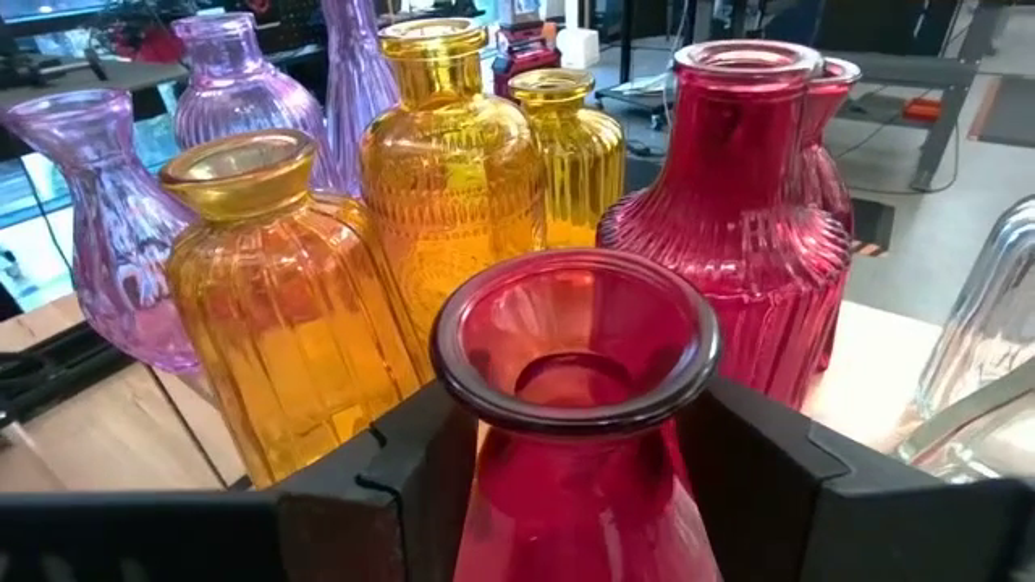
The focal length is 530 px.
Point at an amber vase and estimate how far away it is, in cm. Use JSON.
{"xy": [455, 172], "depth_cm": 16.1}
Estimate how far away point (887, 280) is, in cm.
189.6
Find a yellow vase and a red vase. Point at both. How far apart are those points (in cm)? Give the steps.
Yellow vase: pixel (299, 333), depth ~ 13.1 cm
Red vase: pixel (756, 248), depth ~ 11.3 cm
Gap in the image plane ~ 10.8 cm
Depth gap = 13.1 - 11.3 = 1.8 cm
Total distance = sqrt(gap in the image plane**2 + depth gap**2) = sqrt(10.8**2 + 1.8**2) = 10.9 cm
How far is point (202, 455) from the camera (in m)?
0.376
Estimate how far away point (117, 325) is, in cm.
20.1
